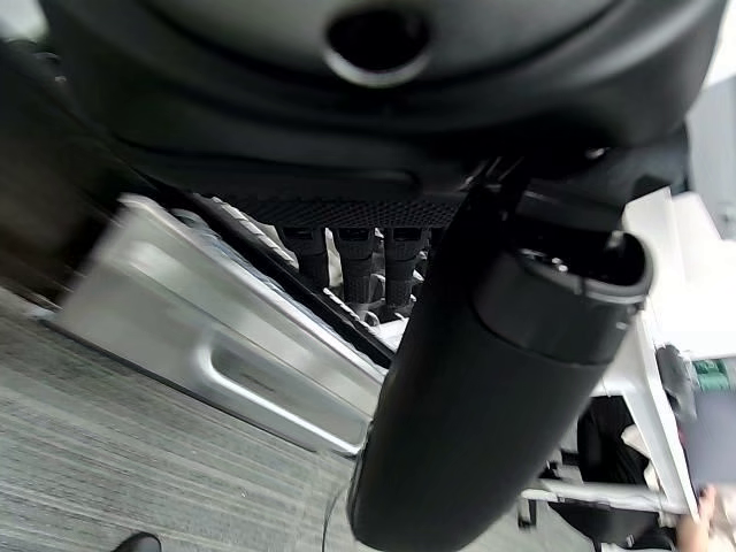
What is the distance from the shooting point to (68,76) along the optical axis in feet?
0.164

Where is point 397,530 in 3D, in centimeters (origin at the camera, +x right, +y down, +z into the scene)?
(0.3, 6.3, 9.2)

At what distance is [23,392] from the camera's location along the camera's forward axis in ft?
1.659

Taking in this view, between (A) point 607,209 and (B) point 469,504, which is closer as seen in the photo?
(A) point 607,209

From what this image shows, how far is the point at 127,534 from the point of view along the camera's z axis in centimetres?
56.1

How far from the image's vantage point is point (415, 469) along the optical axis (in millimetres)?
80

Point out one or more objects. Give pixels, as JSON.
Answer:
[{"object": "silver handle", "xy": [219, 355]}]

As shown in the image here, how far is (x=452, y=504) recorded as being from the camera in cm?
8.1

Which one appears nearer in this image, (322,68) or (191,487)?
(322,68)

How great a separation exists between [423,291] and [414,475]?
45 millimetres

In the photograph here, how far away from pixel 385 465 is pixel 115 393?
0.687 meters

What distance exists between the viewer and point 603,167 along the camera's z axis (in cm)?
5.4

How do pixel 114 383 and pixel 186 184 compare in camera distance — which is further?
pixel 114 383

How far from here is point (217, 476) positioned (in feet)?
2.232

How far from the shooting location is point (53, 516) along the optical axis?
1.647 feet

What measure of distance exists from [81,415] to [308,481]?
0.479m

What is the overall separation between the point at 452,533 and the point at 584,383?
0.055 m

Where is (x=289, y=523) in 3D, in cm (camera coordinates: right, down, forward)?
(-20.9, 51.1, 76.8)
